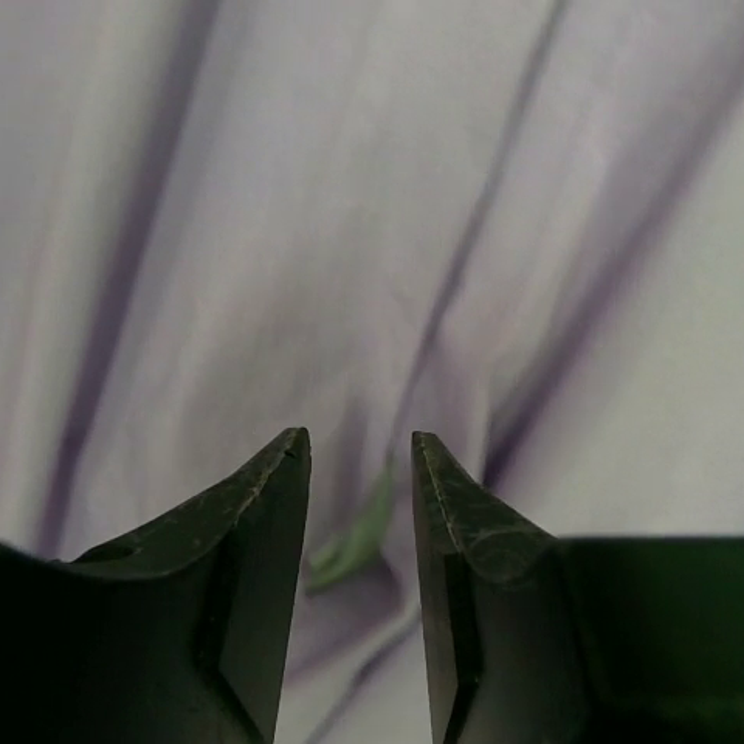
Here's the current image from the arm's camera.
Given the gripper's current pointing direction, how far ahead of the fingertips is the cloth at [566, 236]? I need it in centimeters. Looks like 5.8 cm.
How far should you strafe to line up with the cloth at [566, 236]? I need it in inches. It comes to 2.2 in right.
